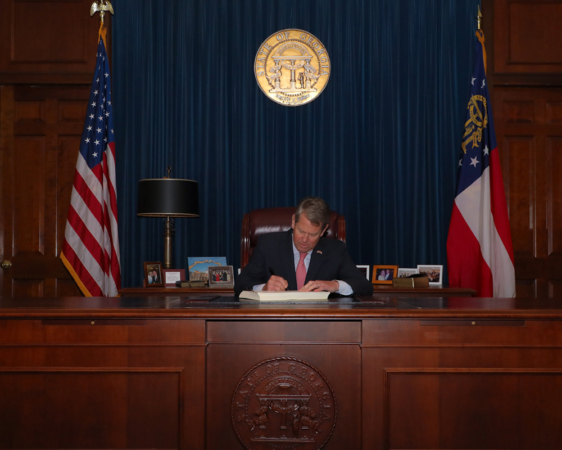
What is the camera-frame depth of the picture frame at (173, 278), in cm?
356.8
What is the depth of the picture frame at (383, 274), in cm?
360.0
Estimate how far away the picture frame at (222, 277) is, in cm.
360.4
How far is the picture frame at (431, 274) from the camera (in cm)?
367.2
